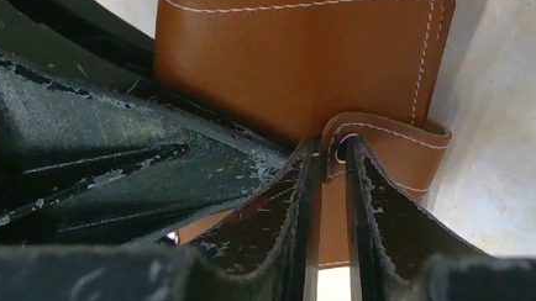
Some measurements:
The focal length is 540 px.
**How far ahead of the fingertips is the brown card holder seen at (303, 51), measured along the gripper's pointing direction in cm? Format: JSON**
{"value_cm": 0.7}

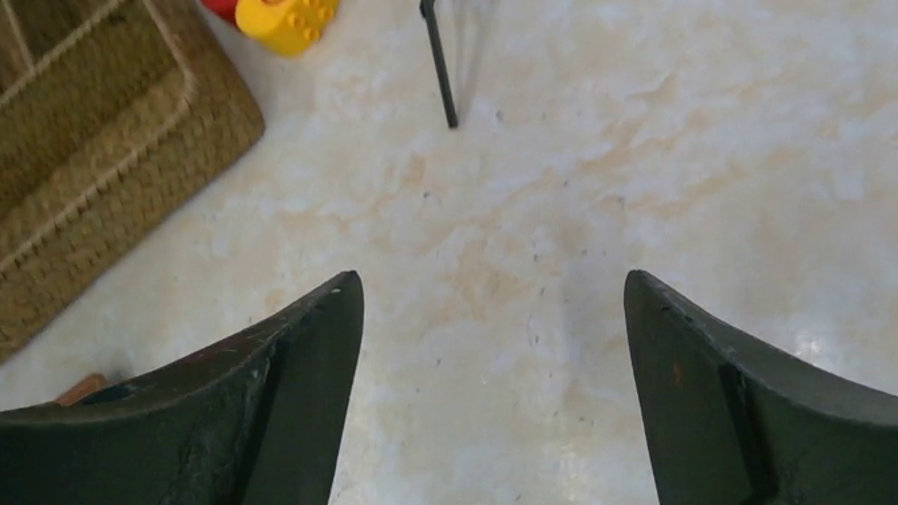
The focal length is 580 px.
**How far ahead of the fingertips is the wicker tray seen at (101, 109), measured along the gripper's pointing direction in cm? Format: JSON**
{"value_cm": 21.9}

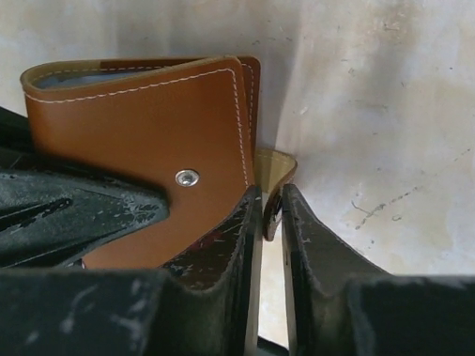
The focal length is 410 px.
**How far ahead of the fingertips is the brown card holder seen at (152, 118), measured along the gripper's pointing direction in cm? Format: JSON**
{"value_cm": 0.9}

